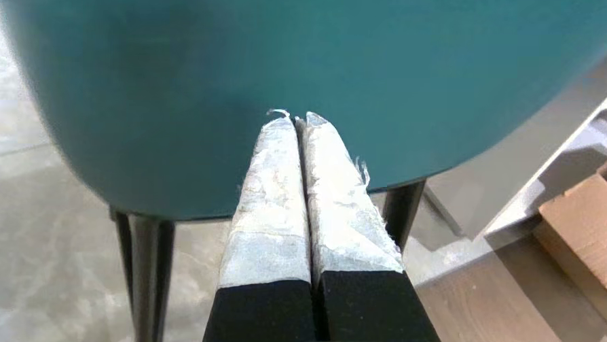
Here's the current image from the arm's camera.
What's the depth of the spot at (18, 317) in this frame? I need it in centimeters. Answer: The camera is 73.1cm from the spot at (18, 317).
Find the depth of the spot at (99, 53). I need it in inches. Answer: 6.7in.
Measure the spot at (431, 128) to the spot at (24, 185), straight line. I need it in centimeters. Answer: Straight line: 90.8cm.
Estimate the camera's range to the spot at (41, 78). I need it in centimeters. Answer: 19.5cm.
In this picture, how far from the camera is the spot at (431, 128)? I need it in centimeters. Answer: Maybe 29.4cm.
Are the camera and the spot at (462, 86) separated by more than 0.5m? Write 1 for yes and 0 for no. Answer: 0
